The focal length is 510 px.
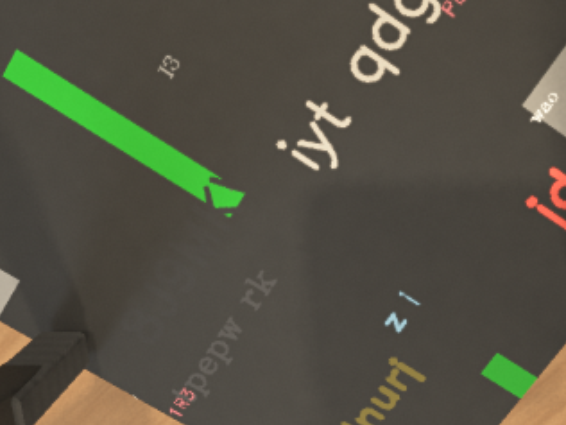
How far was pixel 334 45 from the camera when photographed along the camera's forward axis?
97mm

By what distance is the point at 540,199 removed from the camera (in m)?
0.098

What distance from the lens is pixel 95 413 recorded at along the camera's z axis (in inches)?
6.13

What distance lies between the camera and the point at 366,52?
9.6 cm

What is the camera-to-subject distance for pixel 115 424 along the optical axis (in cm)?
15.6

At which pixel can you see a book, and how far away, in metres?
[267, 65], 0.100 metres

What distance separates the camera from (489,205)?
10.1cm
